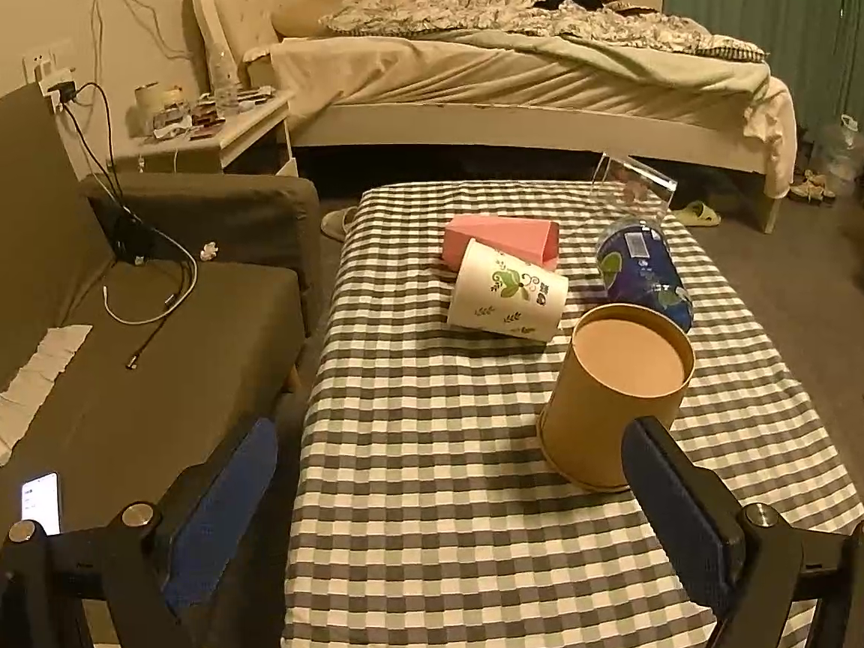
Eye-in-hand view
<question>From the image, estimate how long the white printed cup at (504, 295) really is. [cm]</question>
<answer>8.0 centimeters</answer>
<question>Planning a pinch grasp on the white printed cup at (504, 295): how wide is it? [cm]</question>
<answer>5.7 centimeters</answer>
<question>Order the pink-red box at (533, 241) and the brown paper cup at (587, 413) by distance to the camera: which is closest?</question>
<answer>The brown paper cup</answer>
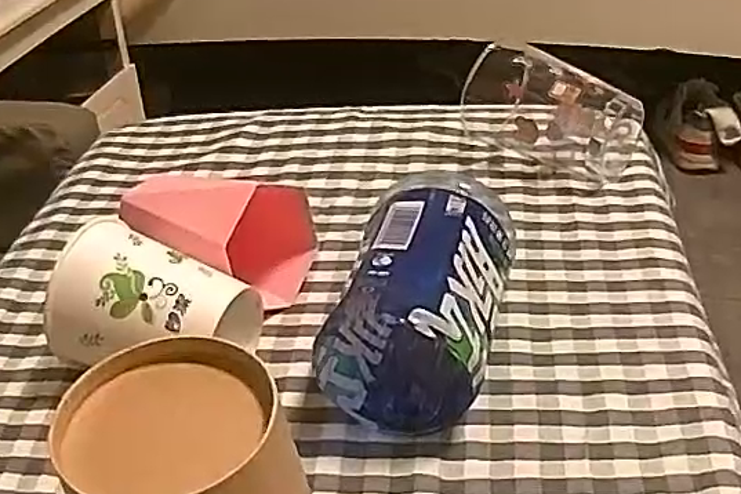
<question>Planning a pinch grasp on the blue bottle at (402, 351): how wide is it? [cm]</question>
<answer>5.9 centimeters</answer>
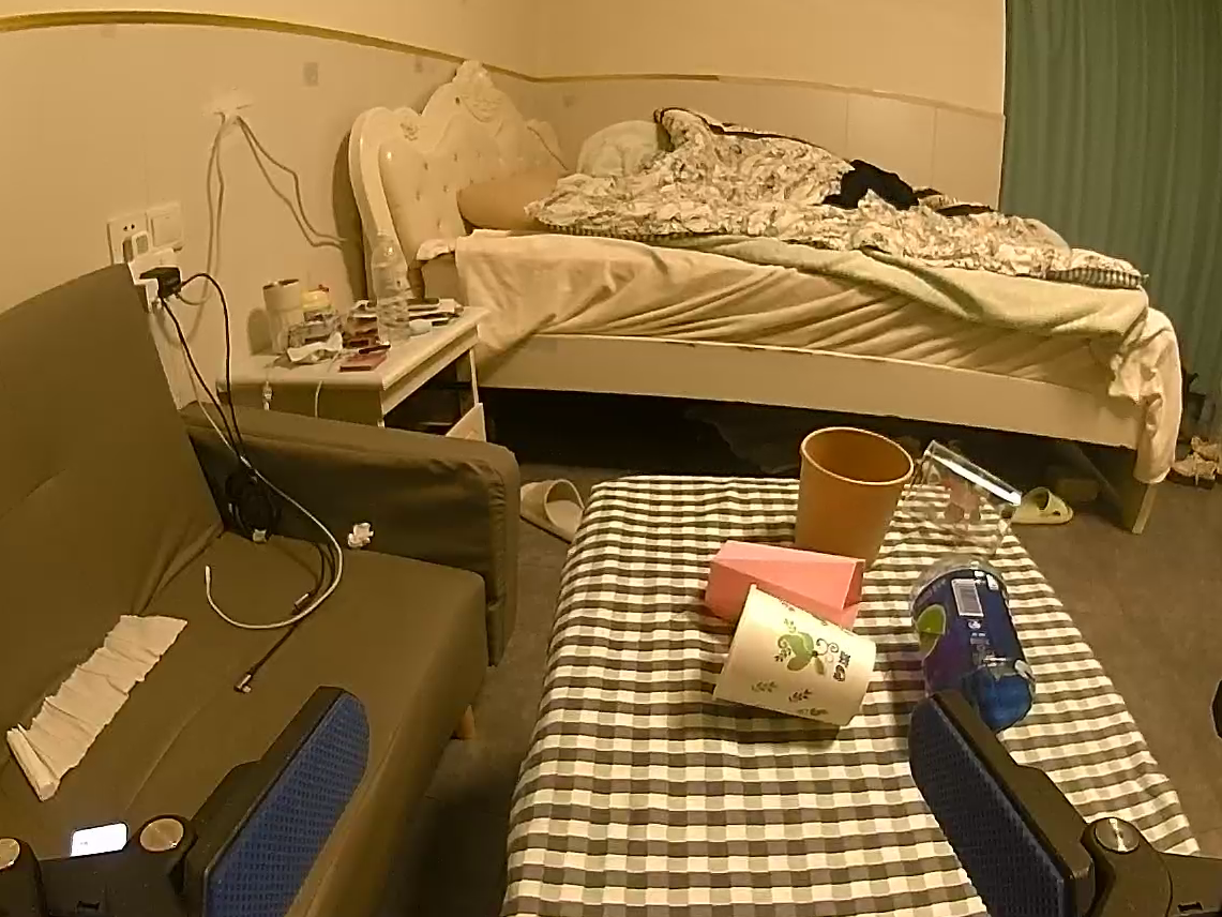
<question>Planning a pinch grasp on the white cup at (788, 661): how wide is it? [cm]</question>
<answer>5.6 centimeters</answer>
